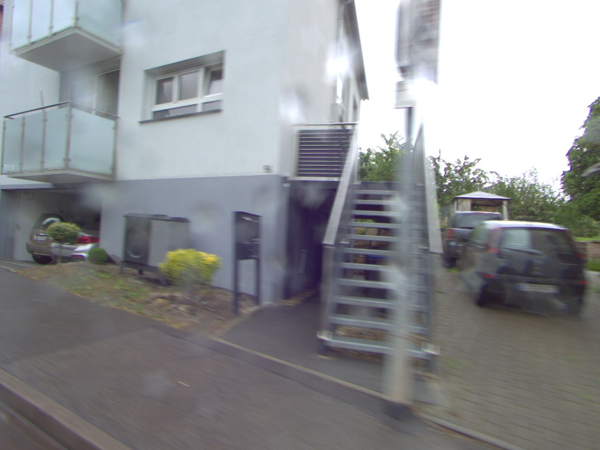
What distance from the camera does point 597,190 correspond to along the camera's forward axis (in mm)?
32136

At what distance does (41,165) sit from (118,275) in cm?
296

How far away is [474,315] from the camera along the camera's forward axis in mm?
6263

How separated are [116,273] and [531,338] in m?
6.96

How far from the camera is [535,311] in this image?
21.7ft

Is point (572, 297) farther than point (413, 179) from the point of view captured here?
Yes

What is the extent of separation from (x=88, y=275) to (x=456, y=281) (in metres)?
7.55

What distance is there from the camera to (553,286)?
611cm

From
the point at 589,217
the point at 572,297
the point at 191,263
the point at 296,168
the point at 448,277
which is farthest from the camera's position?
the point at 589,217

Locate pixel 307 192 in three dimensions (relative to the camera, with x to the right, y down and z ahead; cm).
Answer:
(15, -62, 773)

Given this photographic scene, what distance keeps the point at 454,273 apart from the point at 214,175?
6.57 meters

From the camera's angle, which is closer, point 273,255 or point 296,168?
point 273,255

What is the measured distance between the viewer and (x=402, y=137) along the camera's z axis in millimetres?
3026

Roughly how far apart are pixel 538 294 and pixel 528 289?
15cm

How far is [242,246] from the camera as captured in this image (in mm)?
5452

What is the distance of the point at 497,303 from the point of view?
7.05 metres

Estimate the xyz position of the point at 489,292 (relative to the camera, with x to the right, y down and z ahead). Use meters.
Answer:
(3.19, 1.09, 6.61)

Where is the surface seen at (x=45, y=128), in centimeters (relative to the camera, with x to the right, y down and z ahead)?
(-530, -193, 803)

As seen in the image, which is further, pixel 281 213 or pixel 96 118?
pixel 96 118

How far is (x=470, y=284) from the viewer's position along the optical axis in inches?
335

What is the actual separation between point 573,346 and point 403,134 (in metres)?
3.96

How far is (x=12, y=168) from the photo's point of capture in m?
8.67

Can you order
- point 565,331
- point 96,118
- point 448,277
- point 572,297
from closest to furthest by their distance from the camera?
point 565,331 → point 572,297 → point 96,118 → point 448,277
